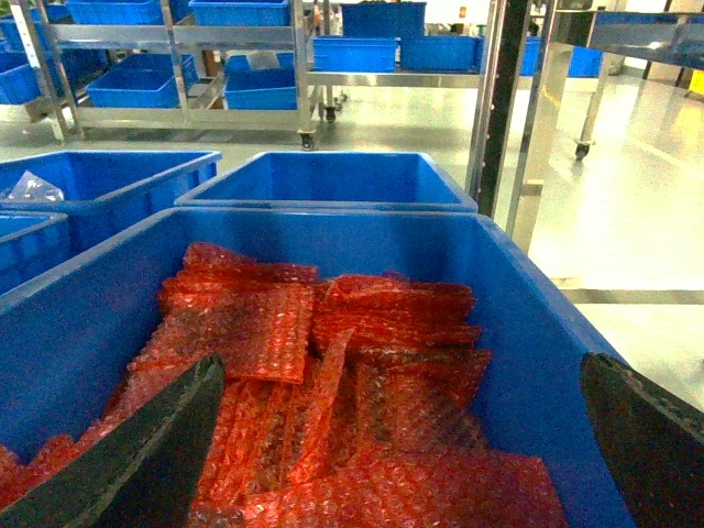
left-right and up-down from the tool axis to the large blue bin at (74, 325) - left 21 centimetres / down 12 centimetres
